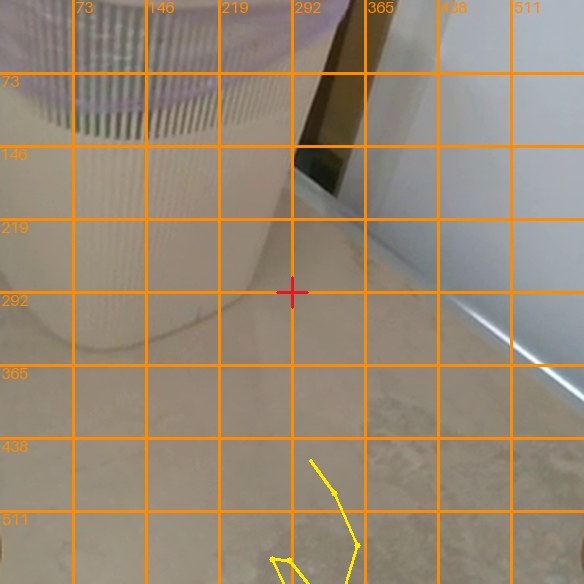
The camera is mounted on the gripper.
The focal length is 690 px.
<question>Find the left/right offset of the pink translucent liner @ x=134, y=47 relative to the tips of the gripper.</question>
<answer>That's 83 mm to the left.</answer>
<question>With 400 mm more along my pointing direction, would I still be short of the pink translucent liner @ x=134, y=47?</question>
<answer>nope</answer>
